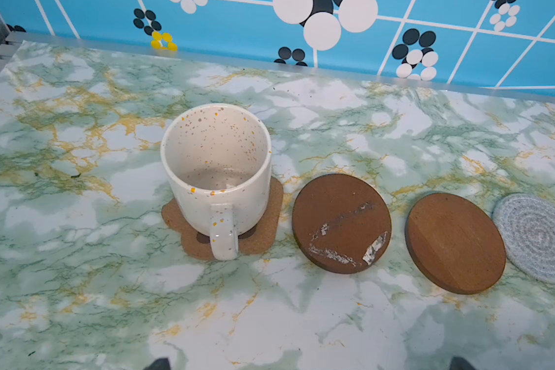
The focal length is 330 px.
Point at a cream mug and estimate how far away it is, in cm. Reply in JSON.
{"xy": [216, 140], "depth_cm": 32.7}
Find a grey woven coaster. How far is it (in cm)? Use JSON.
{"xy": [537, 228], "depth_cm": 38.8}
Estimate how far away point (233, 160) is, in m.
0.354
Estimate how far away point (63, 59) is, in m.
0.445
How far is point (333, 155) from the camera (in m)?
0.417
